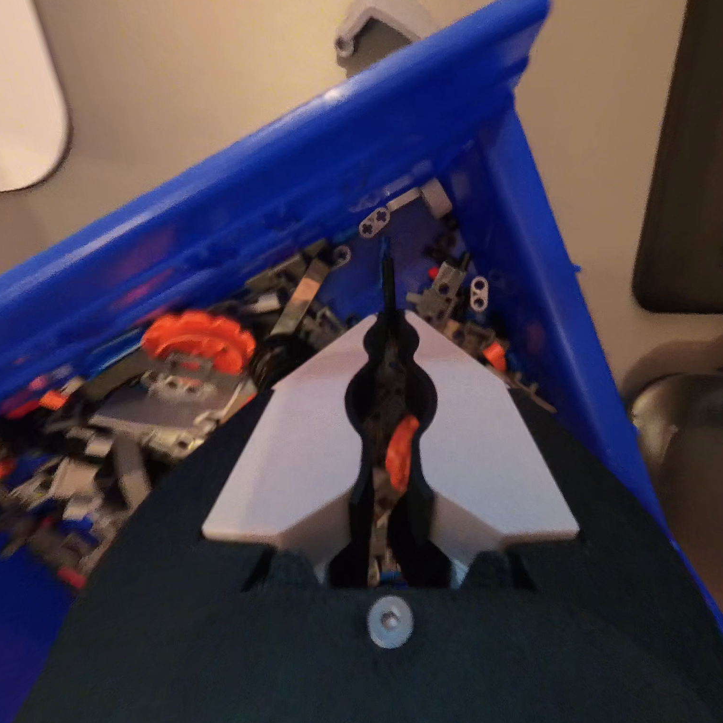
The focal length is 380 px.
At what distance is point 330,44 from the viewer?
153mm

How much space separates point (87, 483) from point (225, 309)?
108mm

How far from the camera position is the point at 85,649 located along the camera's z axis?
0.177ft

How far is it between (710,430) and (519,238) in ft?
0.523

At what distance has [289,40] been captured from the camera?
5.99 inches

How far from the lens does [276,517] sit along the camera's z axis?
6.8cm

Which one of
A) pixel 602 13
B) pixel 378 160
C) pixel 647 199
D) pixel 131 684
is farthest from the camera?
pixel 647 199

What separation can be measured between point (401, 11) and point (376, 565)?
0.254m

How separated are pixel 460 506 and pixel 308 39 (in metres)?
0.179

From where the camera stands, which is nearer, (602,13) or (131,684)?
(131,684)

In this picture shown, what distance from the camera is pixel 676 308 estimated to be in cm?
17.4

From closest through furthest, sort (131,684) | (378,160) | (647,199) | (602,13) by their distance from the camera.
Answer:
(131,684) → (378,160) → (602,13) → (647,199)

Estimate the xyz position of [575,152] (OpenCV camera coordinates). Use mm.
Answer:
(98, -95, 165)

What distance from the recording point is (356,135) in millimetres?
81

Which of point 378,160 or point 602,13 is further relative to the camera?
point 602,13

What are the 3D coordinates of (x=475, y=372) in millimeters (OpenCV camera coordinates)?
(30, 3, 98)

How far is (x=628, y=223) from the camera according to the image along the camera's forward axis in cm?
17.5

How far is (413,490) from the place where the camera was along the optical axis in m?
0.075

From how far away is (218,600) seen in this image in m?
0.057

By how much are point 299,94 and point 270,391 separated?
131 mm

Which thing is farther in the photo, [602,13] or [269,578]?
[602,13]

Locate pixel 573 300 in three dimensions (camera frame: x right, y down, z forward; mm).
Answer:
(78, -22, 133)
